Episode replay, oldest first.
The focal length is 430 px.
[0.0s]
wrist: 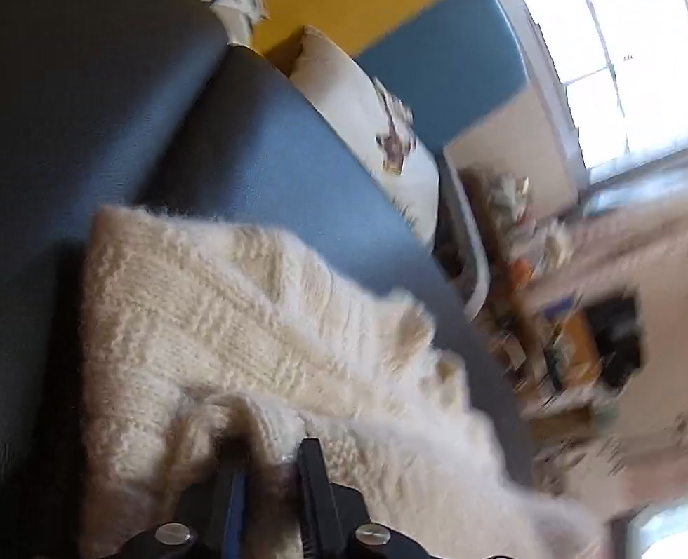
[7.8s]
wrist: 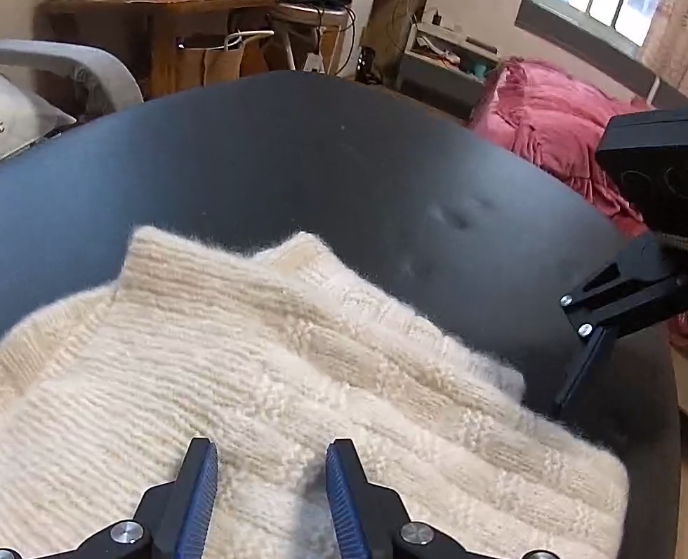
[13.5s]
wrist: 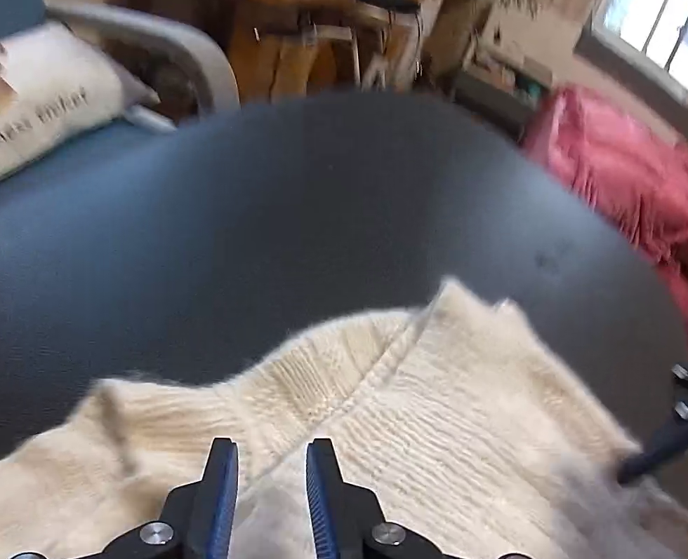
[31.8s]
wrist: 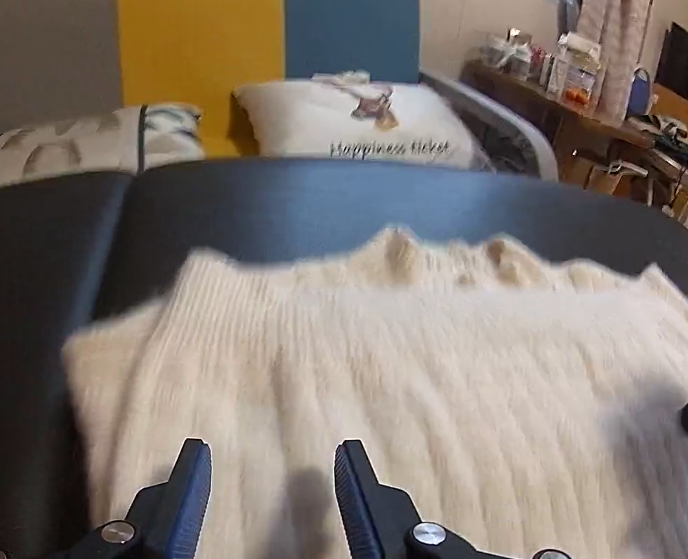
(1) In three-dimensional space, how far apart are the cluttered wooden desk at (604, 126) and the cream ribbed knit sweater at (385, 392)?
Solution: 128.6 centimetres
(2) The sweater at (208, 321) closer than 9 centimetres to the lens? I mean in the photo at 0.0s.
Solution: no
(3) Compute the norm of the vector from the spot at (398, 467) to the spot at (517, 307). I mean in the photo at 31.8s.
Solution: 13.2 centimetres
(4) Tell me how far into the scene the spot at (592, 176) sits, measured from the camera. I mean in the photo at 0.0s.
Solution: 166.5 centimetres
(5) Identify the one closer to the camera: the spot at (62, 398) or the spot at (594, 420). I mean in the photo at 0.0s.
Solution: the spot at (62, 398)
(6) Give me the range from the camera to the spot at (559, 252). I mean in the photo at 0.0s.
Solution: 155.5 centimetres
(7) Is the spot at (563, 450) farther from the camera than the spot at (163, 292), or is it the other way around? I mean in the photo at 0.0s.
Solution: the spot at (563, 450)
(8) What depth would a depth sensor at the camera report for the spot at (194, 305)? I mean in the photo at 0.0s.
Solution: 12.7 centimetres
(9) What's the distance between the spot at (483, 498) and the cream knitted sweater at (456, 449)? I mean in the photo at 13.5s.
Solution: 2.4 centimetres
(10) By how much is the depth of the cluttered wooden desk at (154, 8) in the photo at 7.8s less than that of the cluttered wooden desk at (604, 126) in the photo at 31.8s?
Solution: 25.9 centimetres
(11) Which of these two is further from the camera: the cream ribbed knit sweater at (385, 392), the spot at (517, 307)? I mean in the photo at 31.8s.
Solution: the spot at (517, 307)
